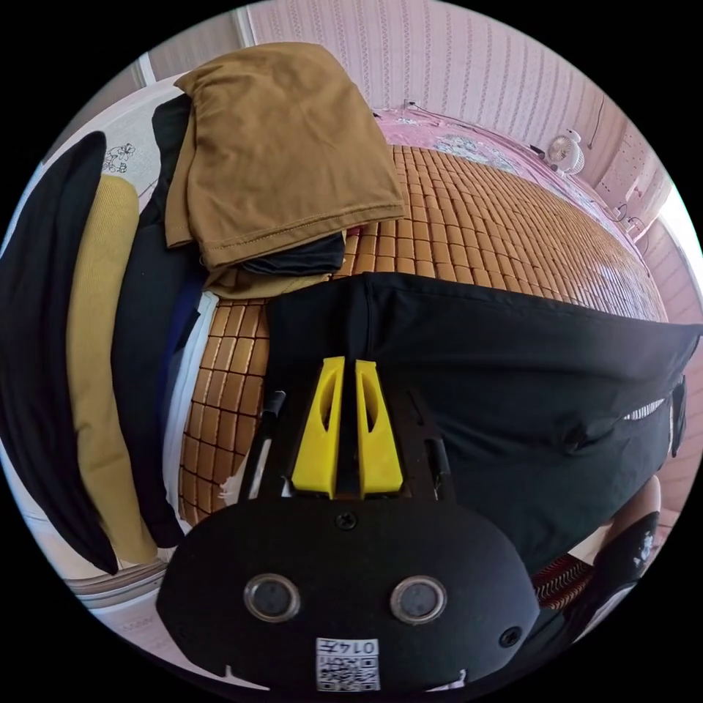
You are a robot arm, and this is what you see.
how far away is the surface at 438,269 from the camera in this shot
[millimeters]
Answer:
Roughly 231 millimeters.
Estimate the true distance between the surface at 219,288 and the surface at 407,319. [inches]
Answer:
I'd say 8.6 inches.
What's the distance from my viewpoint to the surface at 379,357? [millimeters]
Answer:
Close to 185 millimeters.
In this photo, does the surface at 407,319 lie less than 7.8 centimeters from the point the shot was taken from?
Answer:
no
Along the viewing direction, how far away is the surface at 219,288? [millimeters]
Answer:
211 millimeters.
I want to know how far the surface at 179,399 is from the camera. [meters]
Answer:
Close to 0.178 meters.
